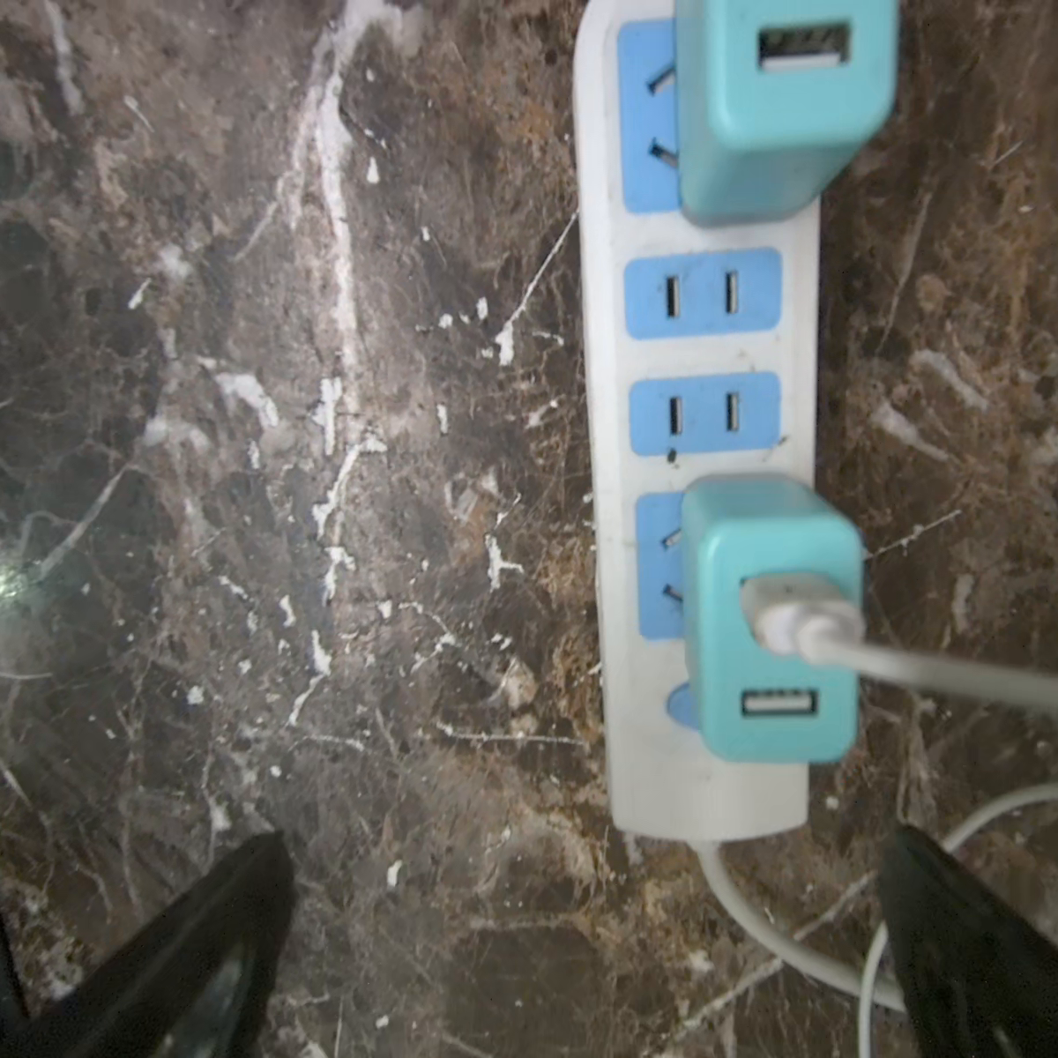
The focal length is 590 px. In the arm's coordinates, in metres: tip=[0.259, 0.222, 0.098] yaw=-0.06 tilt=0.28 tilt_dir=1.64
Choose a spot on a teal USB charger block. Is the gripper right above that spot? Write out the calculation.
Teal USB charger block: pixel (782, 100)
Where the gripper would land: (589, 648)
Error right in the image ≈ 0.029 m
Error up in the image ≈ 0.105 m
Image right, in the arm's axes = (cos(yaw), sin(yaw)) = (cos(-0.06), sin(-0.06)) = (0.998, -0.060)
Image up, in the arm's axes = (-sin(yaw), cos(yaw)) = (0.060, 0.998)
Move = error right * image right + error up * image up = 0.029 * (0.998, -0.060) + 0.105 * (0.060, 0.998) = (0.035, 0.103) m
Goal = tip + move = (0.259, 0.222) + (0.035, 0.103) = (0.294, 0.325) m
Distance to move = sqrt(0.035^2 + 0.103^2) = 0.109 m
Lined up (within 0.02 m)? 0.109 >= 0.02, so no
